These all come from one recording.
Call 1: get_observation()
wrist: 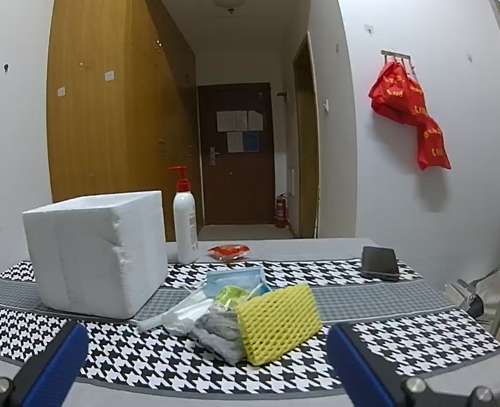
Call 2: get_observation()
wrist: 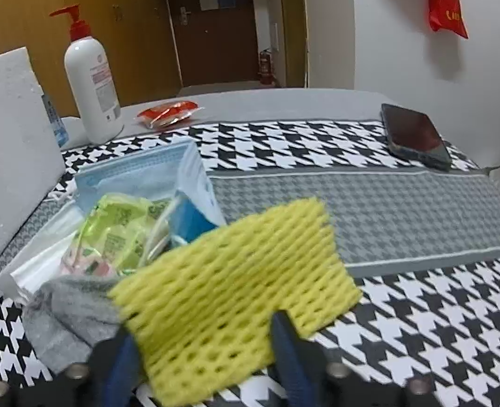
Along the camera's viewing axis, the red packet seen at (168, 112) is 0.34 m out.
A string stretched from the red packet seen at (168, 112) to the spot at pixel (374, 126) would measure 0.26 m.
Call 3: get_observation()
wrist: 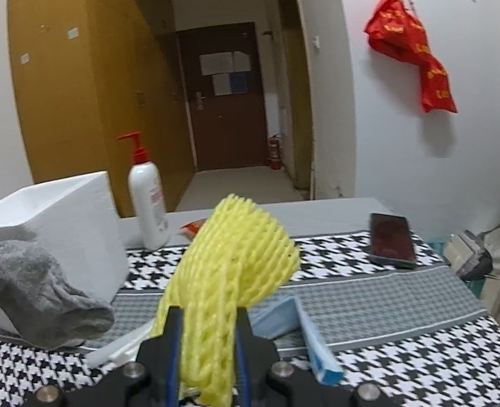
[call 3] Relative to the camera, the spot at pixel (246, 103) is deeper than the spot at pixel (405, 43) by 2.73 m.
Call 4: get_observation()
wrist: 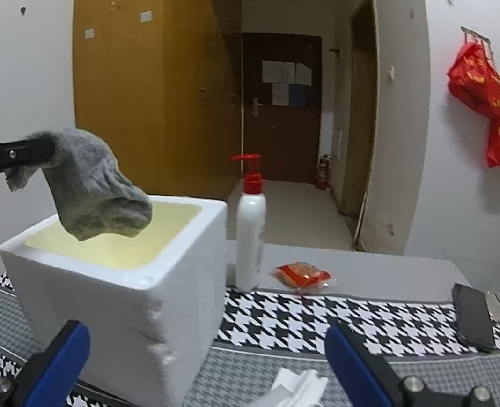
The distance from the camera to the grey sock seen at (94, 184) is 0.20 m.
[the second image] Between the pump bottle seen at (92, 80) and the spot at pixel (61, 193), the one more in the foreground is the spot at pixel (61, 193).
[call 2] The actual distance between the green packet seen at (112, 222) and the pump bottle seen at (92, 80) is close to 0.25 m.
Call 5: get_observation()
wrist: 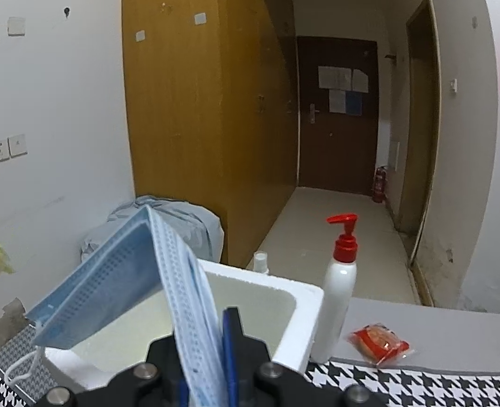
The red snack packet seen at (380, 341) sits 0.34 m from the camera.
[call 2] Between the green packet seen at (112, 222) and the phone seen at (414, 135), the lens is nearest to the green packet.
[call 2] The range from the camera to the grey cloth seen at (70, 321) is 0.11 m.
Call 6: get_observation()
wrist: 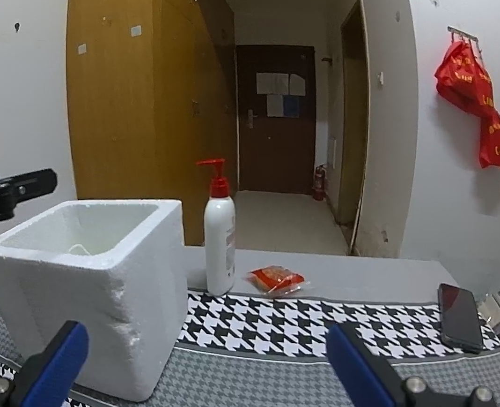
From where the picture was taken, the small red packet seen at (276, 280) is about 0.43 m away.
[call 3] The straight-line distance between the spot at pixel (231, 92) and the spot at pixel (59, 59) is 2.71 m.
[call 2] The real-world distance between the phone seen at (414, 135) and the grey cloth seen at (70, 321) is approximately 0.37 m.
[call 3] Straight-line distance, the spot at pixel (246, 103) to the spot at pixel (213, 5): 1.51 m.
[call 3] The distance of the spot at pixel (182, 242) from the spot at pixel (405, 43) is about 1.31 m.
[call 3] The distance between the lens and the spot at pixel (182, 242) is 0.49 m.
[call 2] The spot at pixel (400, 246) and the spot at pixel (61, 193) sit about 0.31 m from each other.
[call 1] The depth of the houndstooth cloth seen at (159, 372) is 0.25 m.
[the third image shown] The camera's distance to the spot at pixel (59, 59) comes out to 1.19 m.
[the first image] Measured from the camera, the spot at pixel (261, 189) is 4.15 m away.
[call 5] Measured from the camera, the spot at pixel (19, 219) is 0.88 m away.
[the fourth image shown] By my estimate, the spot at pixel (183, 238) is 0.22 m from the camera.
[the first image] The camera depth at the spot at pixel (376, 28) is 1.33 m.
